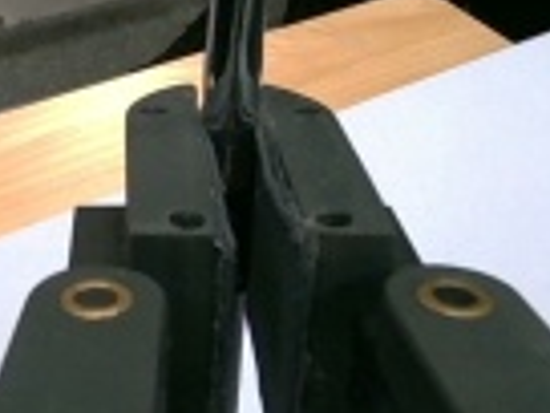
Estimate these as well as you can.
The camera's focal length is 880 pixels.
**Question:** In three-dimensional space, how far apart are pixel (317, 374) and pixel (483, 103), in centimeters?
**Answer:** They're about 44.1 cm apart.

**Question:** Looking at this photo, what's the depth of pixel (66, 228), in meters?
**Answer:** 0.374 m, roughly.

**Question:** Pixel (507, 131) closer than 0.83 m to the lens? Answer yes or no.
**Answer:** Yes.

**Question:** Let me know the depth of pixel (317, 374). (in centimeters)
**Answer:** Estimated at 8.6 cm.

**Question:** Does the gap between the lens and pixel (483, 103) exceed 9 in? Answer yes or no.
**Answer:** Yes.

